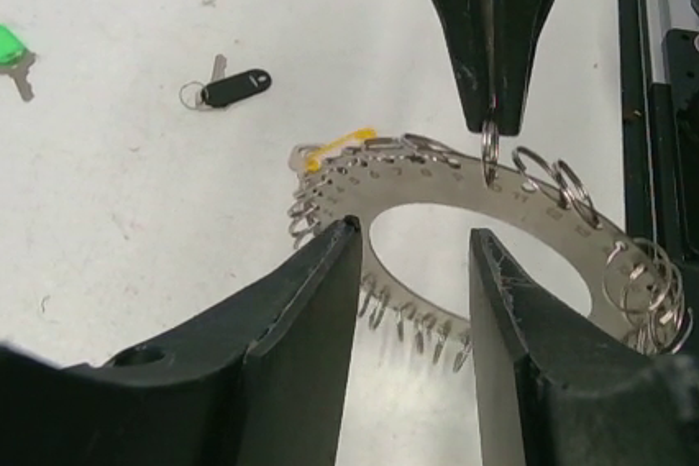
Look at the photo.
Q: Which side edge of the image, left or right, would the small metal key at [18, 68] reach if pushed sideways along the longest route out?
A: right
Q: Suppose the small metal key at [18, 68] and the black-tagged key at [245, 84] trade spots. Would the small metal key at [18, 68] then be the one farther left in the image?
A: no
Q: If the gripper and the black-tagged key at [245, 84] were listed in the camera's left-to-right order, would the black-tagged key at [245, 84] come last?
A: no
